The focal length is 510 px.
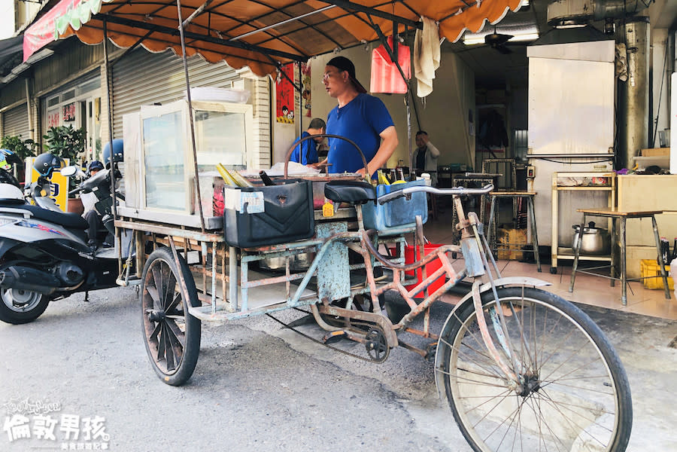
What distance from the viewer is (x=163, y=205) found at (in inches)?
142

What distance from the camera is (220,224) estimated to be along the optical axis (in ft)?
9.88

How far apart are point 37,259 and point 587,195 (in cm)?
625

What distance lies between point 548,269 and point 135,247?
4913 mm

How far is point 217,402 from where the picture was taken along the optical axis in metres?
3.10

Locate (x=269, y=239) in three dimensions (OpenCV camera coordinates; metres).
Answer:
(-0.39, 0.07, 2.87)

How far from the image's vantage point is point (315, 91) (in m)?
9.57

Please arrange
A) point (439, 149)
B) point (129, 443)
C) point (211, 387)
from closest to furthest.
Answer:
point (129, 443) → point (211, 387) → point (439, 149)

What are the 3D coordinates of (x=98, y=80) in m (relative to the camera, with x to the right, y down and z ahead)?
(-6.72, -4.07, 14.20)

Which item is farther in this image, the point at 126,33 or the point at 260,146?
the point at 260,146

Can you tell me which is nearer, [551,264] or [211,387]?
[211,387]

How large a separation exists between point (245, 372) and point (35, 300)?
262 centimetres

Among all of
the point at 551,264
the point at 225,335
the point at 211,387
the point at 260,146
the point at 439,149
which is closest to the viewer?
the point at 211,387

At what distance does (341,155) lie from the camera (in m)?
4.62

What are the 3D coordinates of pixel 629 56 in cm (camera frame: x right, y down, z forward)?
(364, -211, 634)

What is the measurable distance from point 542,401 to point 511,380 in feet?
2.95

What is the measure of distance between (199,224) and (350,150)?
195cm

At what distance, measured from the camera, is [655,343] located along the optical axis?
3785 mm

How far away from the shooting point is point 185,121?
3.24 meters

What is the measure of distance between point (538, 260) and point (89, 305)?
5210 millimetres

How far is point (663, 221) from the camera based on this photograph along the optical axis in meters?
5.61

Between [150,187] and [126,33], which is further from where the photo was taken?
[126,33]

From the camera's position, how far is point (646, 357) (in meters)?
3.51
